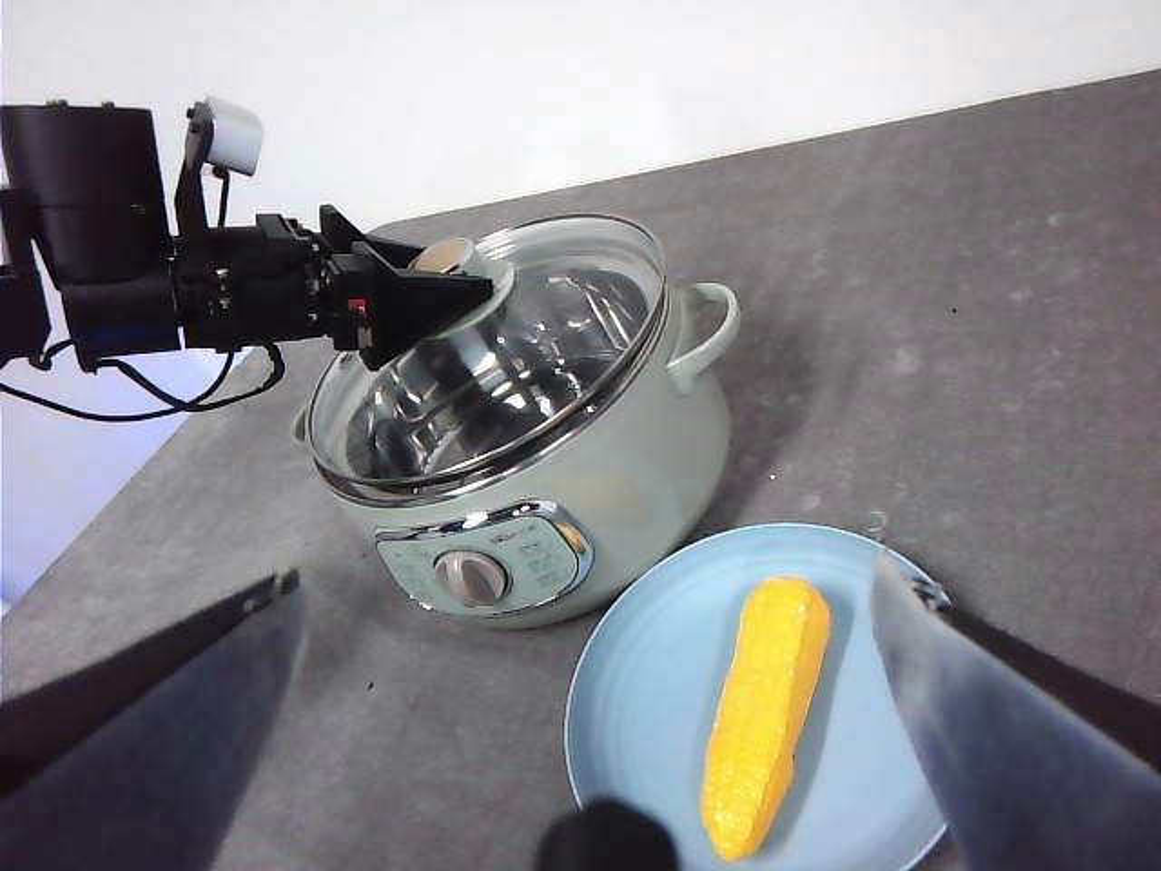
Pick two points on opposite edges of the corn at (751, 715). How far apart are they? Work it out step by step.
Physical size ≈ 3.7 cm
Edges: (719, 707), (801, 728)
Size in pixels = √((801 − 719)² + (728 − 707)²) = 85 px
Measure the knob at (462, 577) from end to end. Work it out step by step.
Physical size ≈ 4.0 cm
Edges: (436, 577), (507, 577)
Size in pixels = 507 − 436 = 71 px
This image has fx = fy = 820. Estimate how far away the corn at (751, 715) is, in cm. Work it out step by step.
Distance = focal length × physical size ÷ size in pixels = 820 × 3.7 ÷ 85 = 35.7 cm
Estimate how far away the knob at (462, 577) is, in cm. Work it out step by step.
Distance = focal length × physical size ÷ size in pixels = 820 × 4.0 ÷ 71 = 46.2 cm
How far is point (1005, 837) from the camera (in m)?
0.10
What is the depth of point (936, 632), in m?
0.11
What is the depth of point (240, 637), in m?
0.11
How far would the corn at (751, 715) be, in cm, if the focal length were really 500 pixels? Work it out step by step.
Distance = focal length × physical size ÷ size in pixels = 500 × 3.7 ÷ 85 = 21.8 cm
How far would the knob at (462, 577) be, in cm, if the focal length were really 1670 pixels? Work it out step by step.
Distance = focal length × physical size ÷ size in pixels = 1670 × 4.0 ÷ 71 = 94.1 cm
